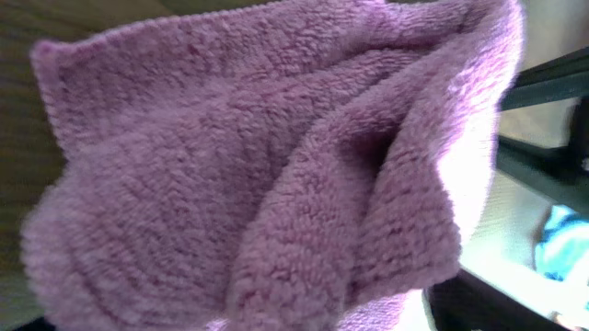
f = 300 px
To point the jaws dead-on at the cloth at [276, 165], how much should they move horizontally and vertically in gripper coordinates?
Left 0.5 cm, then up 3.3 cm.
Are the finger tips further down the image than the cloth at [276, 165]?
Yes.
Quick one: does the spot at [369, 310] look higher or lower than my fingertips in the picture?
Lower.
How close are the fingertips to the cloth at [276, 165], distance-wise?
3.5 cm.
